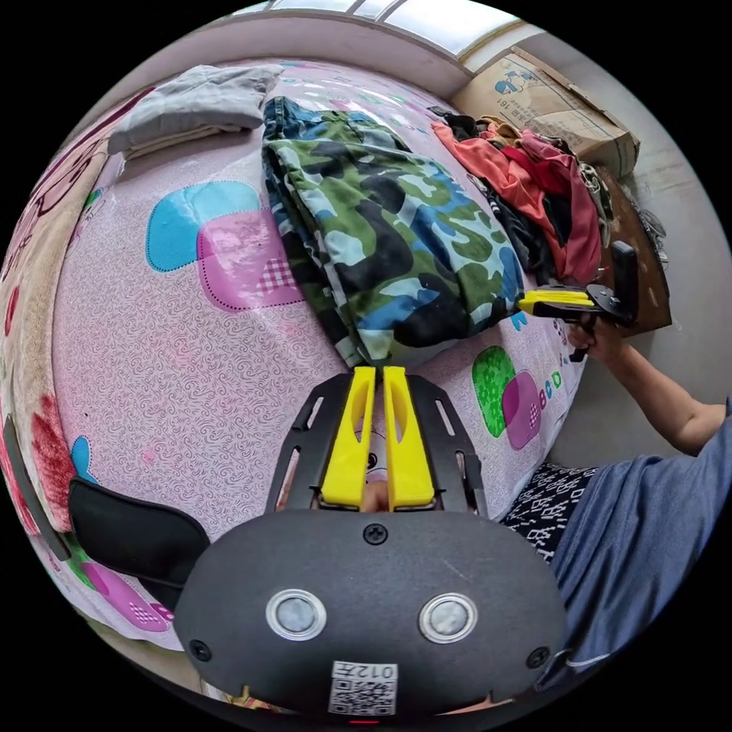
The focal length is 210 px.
- depth at the surface at x=417, y=557: 4.1 cm
- depth at the surface at x=512, y=500: 30.0 cm
- depth at the surface at x=312, y=250: 17.6 cm
- depth at the surface at x=290, y=264: 19.6 cm
- depth at the surface at x=191, y=415: 14.7 cm
- depth at the surface at x=507, y=223: 42.4 cm
